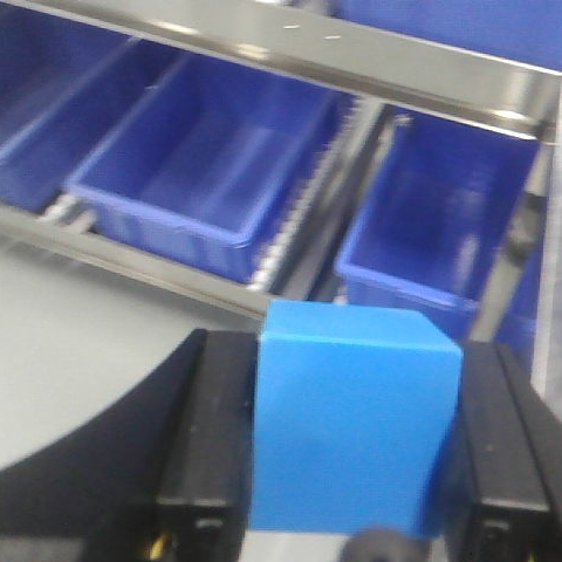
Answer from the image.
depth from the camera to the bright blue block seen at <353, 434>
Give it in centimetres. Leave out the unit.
10.0
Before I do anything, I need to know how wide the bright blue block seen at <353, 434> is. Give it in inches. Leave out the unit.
1.3
